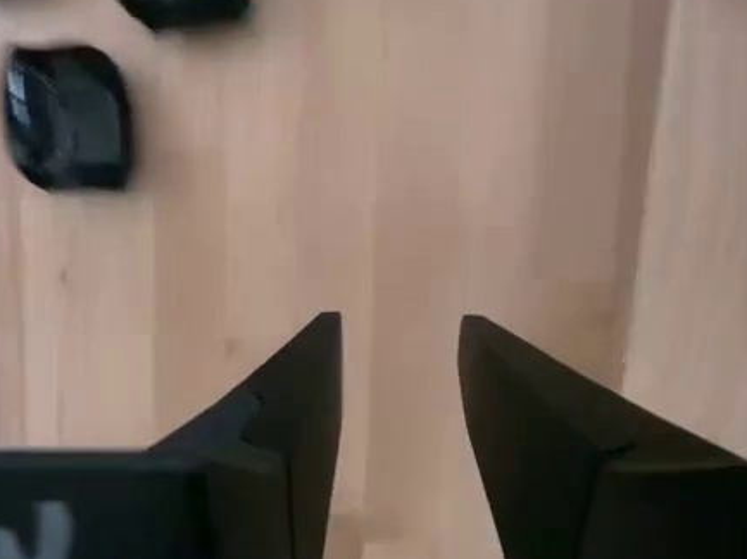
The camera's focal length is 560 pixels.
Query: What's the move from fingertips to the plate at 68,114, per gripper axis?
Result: 17.8 cm left, 1.9 cm up and 24.3 cm forward in the gripper frame.
